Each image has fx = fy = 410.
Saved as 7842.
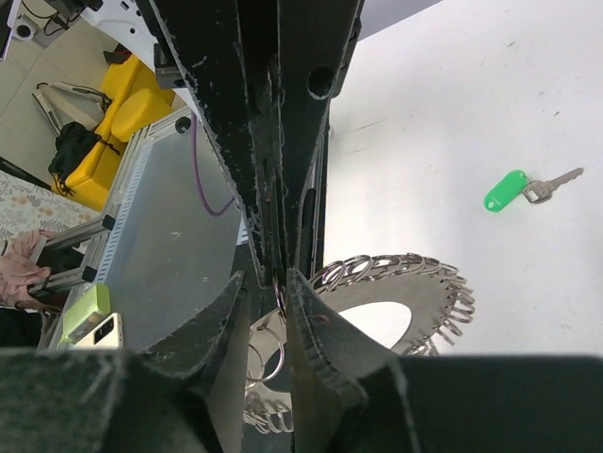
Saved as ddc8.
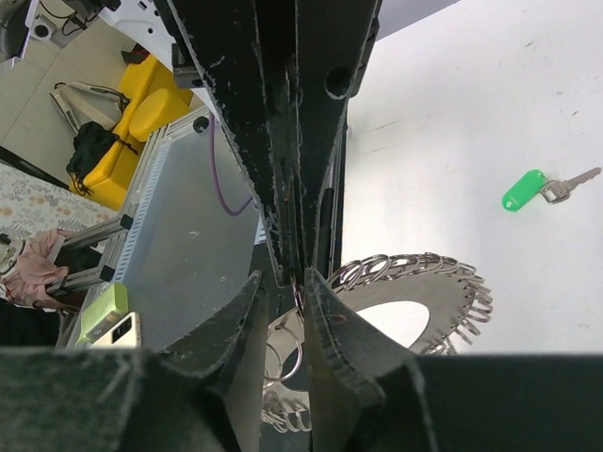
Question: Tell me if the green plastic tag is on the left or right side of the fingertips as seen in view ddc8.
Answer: Right.

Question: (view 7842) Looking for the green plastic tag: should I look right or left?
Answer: Right.

